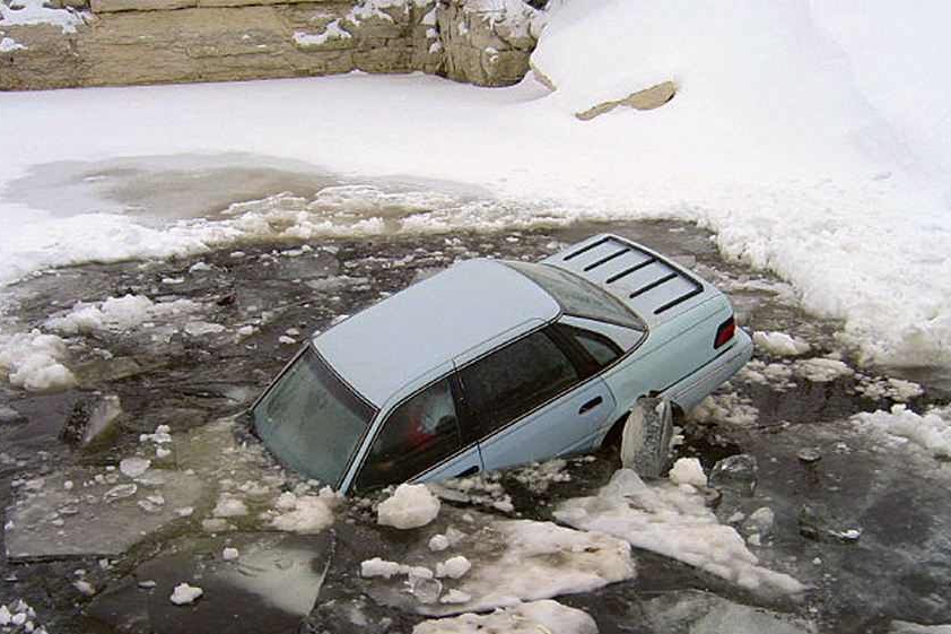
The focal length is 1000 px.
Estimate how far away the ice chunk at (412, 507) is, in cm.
553.1
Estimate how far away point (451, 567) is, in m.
5.219
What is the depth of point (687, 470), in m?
6.008
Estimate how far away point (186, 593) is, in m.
5.068
